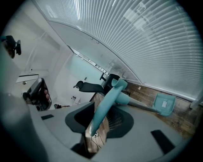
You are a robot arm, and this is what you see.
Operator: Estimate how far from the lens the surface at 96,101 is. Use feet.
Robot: The z-distance from the camera to the surface at 96,101 is 7.0 feet.
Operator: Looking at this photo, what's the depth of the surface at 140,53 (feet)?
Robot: The z-distance from the camera to the surface at 140,53 is 1.1 feet.
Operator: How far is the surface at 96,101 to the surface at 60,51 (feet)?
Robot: The distance of the surface at 96,101 from the surface at 60,51 is about 11.2 feet.
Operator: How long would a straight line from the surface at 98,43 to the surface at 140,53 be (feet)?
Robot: The distance separating the surface at 98,43 and the surface at 140,53 is roughly 1.7 feet.
